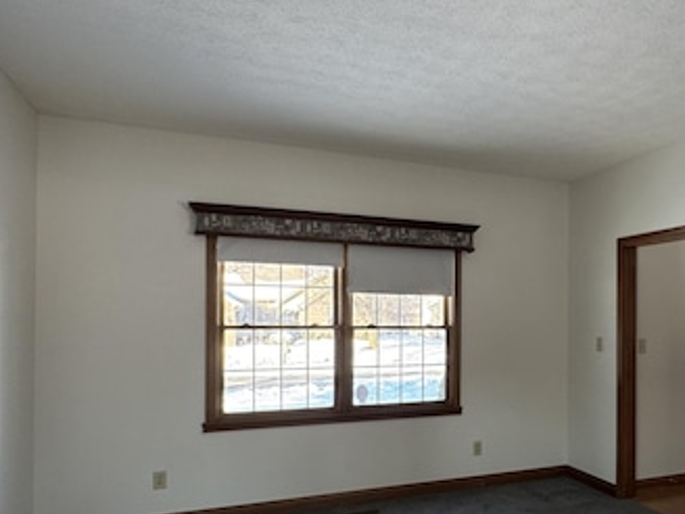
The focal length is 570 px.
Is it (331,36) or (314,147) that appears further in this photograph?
(314,147)

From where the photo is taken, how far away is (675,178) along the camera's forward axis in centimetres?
376

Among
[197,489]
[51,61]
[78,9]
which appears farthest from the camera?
[197,489]

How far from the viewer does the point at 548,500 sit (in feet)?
13.4

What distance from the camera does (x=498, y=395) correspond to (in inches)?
183

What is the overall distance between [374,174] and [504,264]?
52.6 inches

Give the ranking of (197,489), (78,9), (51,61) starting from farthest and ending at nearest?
1. (197,489)
2. (51,61)
3. (78,9)

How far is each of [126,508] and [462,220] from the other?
3.21m

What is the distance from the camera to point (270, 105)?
3.63 m

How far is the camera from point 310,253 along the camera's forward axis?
437 cm

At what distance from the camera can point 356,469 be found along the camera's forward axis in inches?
170

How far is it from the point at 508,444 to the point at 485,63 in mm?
3193

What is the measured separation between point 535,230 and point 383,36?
2780 millimetres

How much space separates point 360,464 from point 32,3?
11.0ft

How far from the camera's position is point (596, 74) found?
2.86 metres

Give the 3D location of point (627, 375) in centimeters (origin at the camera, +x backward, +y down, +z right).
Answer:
(-417, 93, 227)

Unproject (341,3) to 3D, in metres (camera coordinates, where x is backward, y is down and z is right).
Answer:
(-2.46, -1.00, 0.03)

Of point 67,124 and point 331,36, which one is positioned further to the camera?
point 67,124

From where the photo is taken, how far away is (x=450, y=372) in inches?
181

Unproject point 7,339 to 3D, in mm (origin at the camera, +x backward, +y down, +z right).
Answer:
(-3487, 480, -1782)

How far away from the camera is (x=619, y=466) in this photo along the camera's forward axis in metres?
4.10

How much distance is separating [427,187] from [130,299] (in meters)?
2.31

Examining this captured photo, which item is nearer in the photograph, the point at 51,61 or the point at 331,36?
the point at 331,36
